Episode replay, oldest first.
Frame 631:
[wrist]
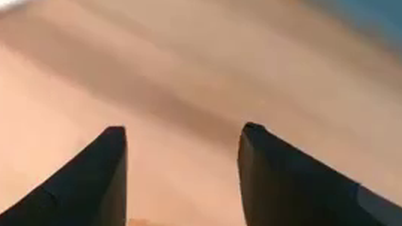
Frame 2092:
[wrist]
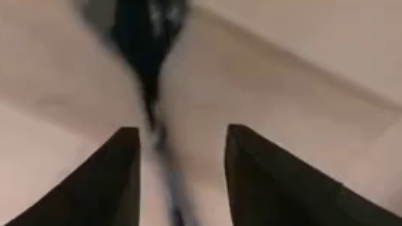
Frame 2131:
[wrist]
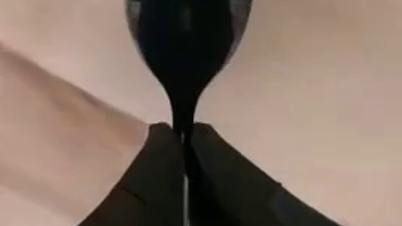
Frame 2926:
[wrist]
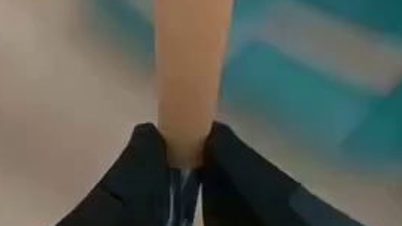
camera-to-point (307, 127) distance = 12.4 inches
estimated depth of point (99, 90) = 12.4 inches
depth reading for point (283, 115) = 12.5 inches
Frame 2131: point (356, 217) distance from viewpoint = 5.6 inches
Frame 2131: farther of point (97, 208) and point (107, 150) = point (107, 150)
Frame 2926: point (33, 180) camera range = 11.4 inches
